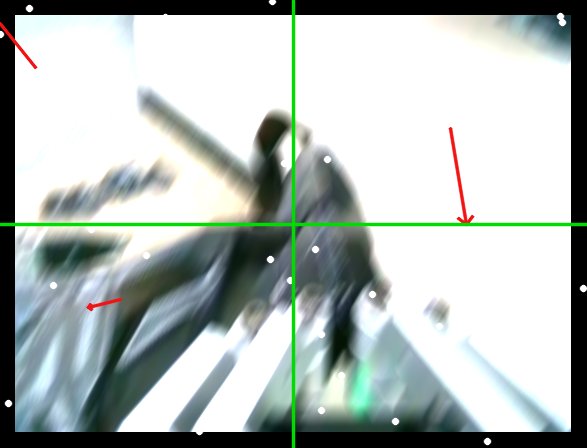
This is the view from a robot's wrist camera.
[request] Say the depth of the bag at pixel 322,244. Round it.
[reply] 12 cm.
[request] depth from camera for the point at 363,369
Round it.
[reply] 9 cm.
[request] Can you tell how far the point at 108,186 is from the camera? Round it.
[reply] 56 cm.
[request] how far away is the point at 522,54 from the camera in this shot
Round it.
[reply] 31 cm.
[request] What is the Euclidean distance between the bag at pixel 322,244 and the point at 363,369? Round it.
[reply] 4 cm.
